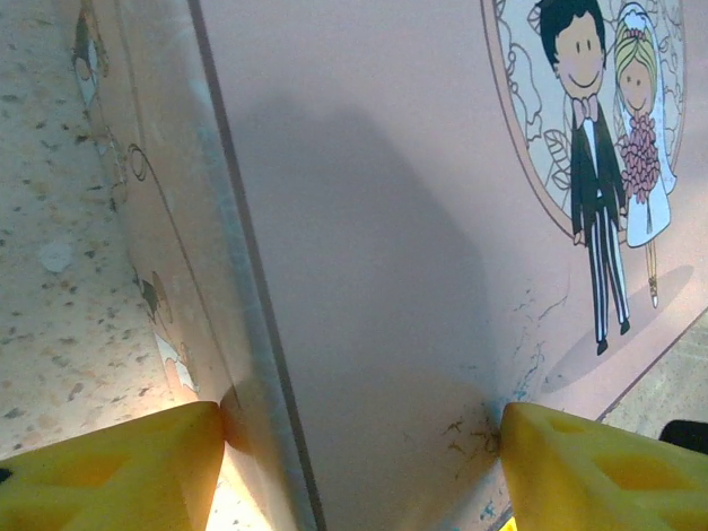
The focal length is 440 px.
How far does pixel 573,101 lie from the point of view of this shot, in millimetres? 106
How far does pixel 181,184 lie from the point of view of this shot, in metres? 0.069
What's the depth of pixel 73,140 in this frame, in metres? 0.117
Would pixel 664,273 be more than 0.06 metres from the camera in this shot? Yes
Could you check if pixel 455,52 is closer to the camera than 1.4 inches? No
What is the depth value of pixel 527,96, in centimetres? 9.5
